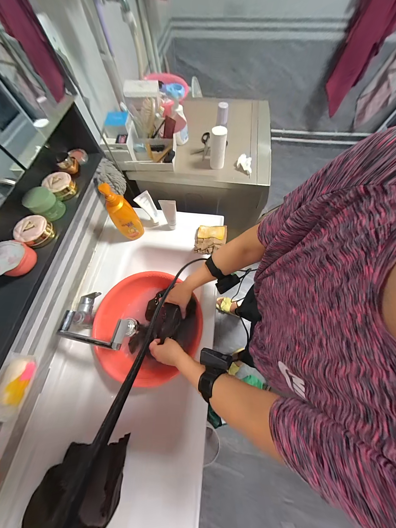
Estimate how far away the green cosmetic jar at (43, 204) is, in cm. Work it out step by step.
Edges: (27, 191), (61, 217)
Physical size ~ 10.1 cm
Size in the image = sqrt((61 - 27)**2 + (217 - 191)**2) = 43 px
Focal length ~ 170 px
Distance = focal length * physical size / size in the image = 170 * 10.1 / 43 = 39.9 cm
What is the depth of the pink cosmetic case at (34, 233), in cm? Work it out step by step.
Edges: (12, 231), (55, 231)
Physical size ~ 10.0 cm
Size in the image = 55 - 12 = 43 px
Distance = focal length * physical size / size in the image = 170 * 10.0 / 43 = 39.5 cm
